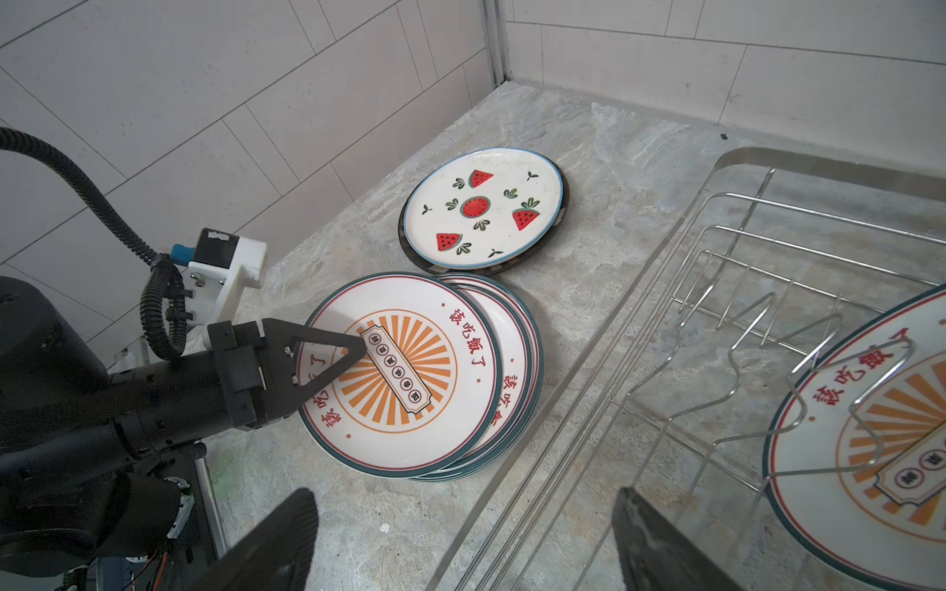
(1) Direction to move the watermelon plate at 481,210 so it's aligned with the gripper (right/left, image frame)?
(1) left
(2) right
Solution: (1) left
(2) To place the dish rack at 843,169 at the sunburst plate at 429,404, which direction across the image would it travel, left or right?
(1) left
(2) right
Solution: (1) left
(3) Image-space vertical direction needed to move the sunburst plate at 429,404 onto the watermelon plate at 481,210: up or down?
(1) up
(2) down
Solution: (1) up
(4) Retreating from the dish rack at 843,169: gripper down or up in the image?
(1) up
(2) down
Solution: (2) down
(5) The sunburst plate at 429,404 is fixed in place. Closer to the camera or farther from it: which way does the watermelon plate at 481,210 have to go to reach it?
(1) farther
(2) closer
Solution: (2) closer
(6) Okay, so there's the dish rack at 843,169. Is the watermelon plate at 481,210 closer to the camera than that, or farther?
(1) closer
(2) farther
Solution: (2) farther
